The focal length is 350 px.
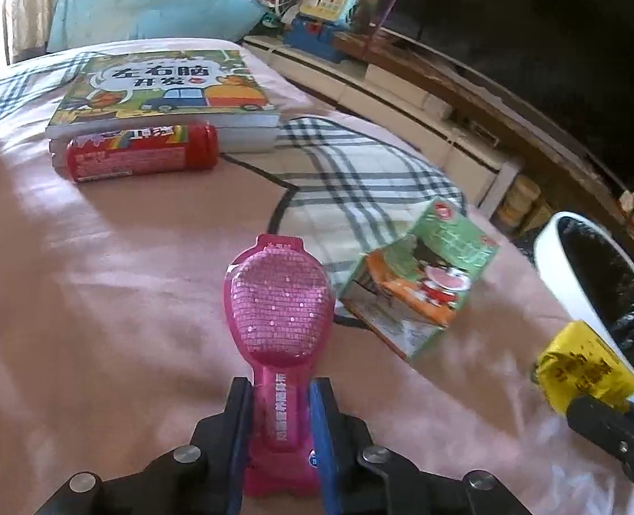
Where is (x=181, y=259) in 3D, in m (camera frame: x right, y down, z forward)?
(-0.059, 0.000, 0.146)

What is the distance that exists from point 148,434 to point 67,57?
43.3cm

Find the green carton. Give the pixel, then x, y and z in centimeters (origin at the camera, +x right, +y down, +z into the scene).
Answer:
[418, 286], at (4.0, 1.1, 13.3)

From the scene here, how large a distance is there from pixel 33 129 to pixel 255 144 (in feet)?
0.598

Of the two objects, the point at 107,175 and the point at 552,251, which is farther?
the point at 552,251

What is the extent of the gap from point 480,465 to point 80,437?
0.150m

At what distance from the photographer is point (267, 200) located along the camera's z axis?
186 mm

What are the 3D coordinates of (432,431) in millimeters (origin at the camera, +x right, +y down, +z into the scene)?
(47, 66, 120)

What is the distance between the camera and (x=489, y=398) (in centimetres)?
13.5

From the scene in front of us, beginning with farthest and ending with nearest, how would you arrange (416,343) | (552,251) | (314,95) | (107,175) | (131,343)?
(314,95)
(552,251)
(107,175)
(416,343)
(131,343)

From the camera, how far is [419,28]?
1.059 meters

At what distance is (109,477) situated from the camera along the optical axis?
0.258 feet

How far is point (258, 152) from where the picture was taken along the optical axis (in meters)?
0.215

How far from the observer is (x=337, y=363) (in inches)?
5.14

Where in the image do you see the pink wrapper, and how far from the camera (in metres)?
(276,320), 0.117 metres

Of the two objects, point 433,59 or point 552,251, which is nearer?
point 552,251

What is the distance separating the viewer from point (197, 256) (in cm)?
14.9

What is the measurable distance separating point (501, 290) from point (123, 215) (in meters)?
0.207

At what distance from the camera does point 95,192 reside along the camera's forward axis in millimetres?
158
